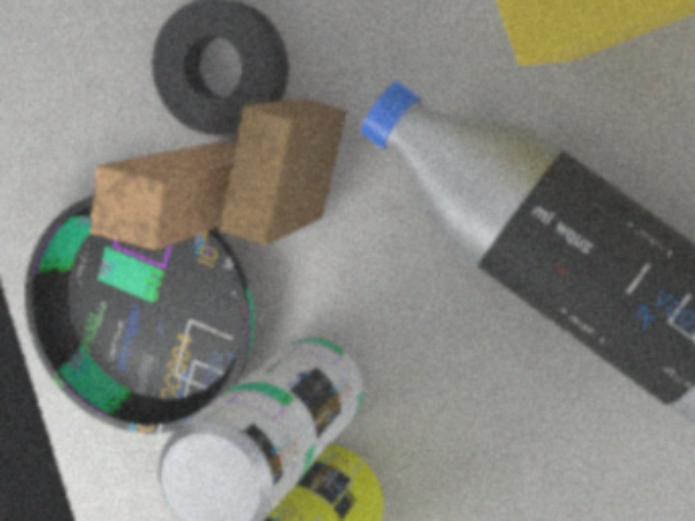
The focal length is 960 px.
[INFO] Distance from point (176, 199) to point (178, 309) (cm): 14.0 cm
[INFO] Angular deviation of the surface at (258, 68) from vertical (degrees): 90°
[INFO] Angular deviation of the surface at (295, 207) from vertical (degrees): 0°
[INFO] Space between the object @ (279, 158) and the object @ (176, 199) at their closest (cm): 1.0 cm
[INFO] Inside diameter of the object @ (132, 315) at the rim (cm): 12.7 cm
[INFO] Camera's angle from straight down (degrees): 22°
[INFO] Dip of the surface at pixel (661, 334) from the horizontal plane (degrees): 2°
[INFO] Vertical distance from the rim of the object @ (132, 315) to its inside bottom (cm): 2.3 cm
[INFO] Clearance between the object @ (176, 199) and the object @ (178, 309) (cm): 0.5 cm
